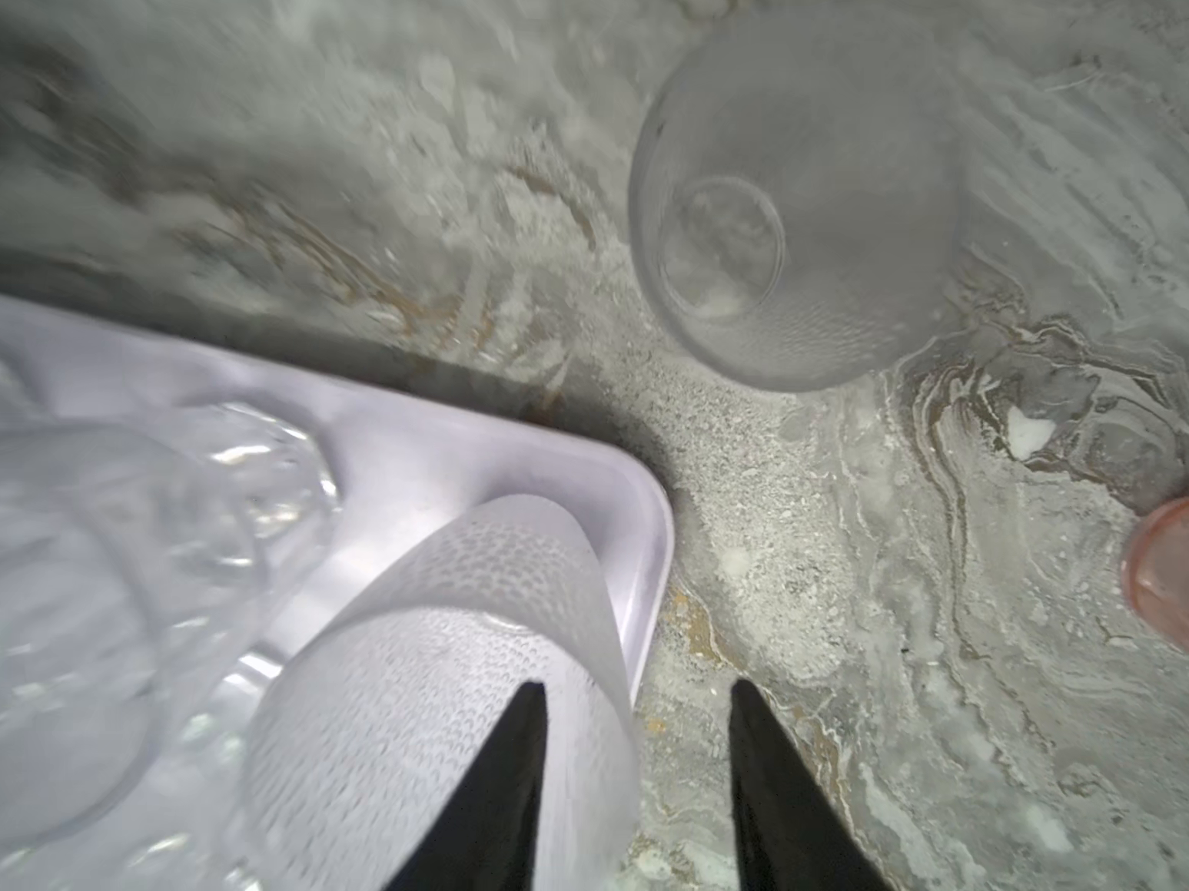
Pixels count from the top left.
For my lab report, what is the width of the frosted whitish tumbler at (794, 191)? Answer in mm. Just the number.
125
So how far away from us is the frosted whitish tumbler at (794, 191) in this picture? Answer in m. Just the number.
0.188
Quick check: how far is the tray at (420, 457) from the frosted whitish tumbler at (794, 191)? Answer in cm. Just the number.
16.3
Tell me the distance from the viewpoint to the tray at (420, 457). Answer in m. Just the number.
0.187
